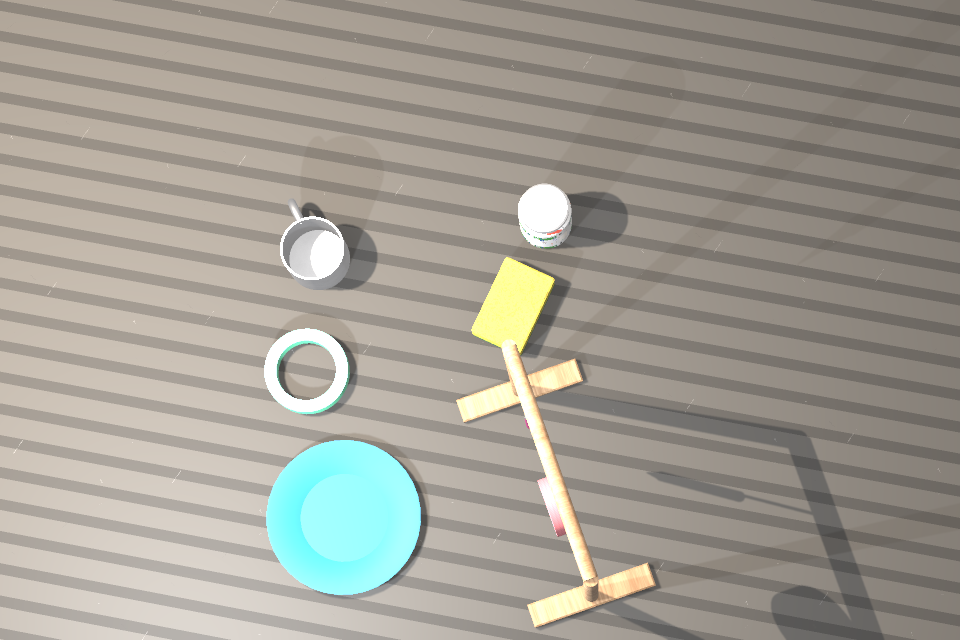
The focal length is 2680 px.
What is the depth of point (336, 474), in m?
3.387
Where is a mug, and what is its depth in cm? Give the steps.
Pixel: (314, 251)
Opposite edges: (284, 233), (346, 272)
Apparent size = √((346 − 284)² + (272 − 233)²) = 73 px
Real size ≈ 9.2 cm
Depth = focal length × real size / apparent size = 2680 × 9.2 / 73 = 337.8 cm
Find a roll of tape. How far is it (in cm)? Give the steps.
Pixel: (289, 344)
Opposite edges: (277, 341), (337, 401)
Apparent size = √((337 − 277)² + (401 − 341)²) = 85 px
Real size ≈ 11.0 cm
Depth = focal length × real size / apparent size = 2680 × 11.0 / 85 = 346.8 cm
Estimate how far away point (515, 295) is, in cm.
337.8
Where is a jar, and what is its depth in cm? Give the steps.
Pixel: (545, 216)
Opposite edges: (518, 216), (571, 216)
Apparent size = 571 − 518 = 53 px
Real size ≈ 6.6 cm
Depth = focal length × real size / apparent size = 2680 × 6.6 / 53 = 333.7 cm
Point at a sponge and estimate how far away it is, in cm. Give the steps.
Pixel: (513, 305)
Opposite edges: (495, 345), (531, 268)
Apparent size = √((531 − 495)² + (345 − 268)²) = 85 px
Real size ≈ 10.8 cm
Depth = focal length × real size / apparent size = 2680 × 10.8 / 85 = 340.5 cm
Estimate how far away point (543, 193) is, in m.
3.319
